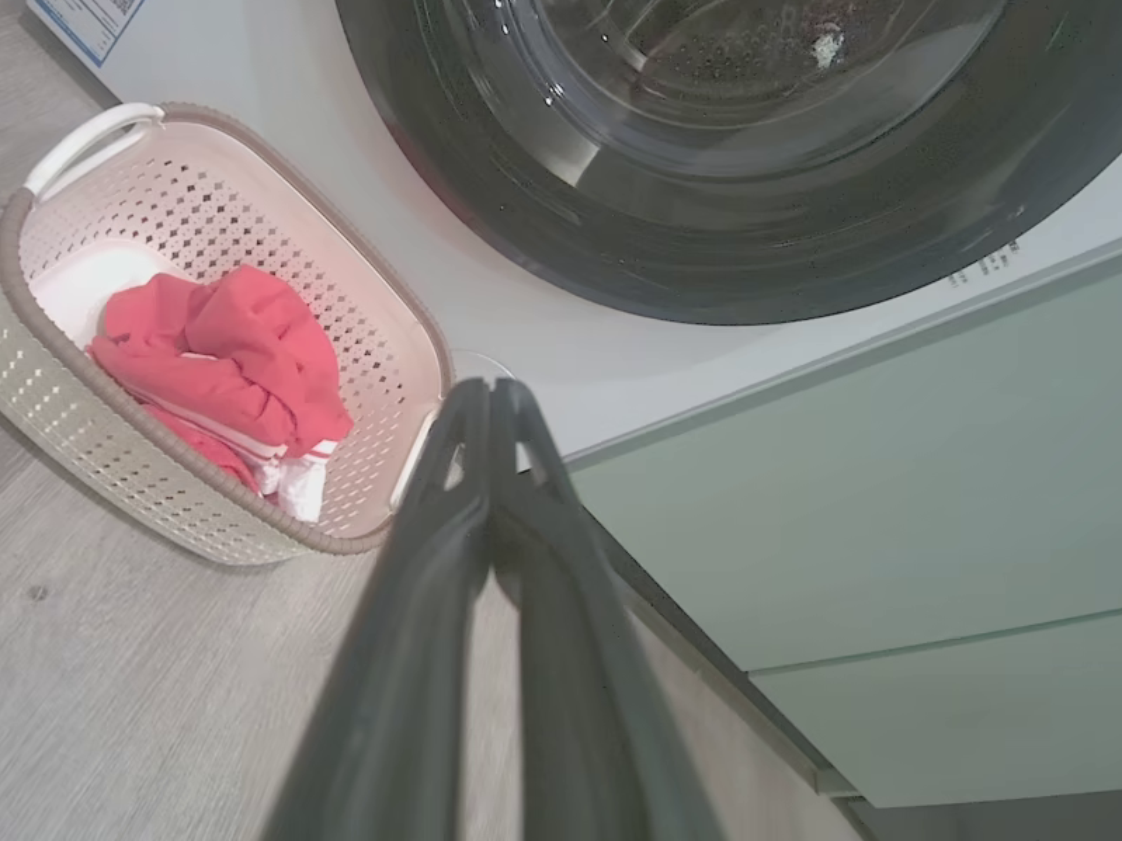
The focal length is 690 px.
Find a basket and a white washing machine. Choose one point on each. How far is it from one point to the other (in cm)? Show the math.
Basket: pixel (165, 190), depth ≈ 52.6 cm
White washing machine: pixel (732, 94), depth ≈ 47.9 cm
Offset across the image ≈ 42.6 cm
Depth offset = 52.6 - 47.9 = 4.7 cm
Total distance = √(offset across the image² + depth offset²) = √(42.6² + 4.7²) = 42.9 cm
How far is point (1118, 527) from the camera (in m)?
0.615
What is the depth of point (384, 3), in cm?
44.4
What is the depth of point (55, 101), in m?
0.575
